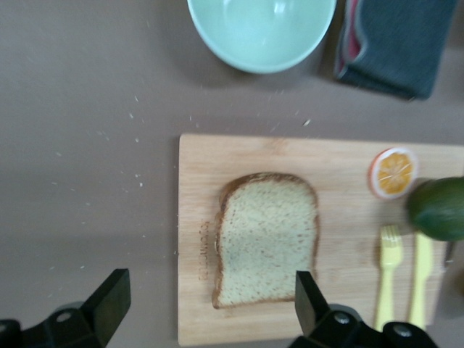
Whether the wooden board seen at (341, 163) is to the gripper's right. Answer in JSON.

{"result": true}

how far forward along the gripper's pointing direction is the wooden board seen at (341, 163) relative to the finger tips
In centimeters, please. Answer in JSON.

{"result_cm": 14.1}

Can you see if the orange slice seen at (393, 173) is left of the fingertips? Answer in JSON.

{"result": false}

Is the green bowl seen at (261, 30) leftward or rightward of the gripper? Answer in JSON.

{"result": "right"}

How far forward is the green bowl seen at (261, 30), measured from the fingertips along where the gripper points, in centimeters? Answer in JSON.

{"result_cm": 11.5}

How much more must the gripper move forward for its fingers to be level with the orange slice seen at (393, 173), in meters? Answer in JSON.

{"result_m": 0.147}

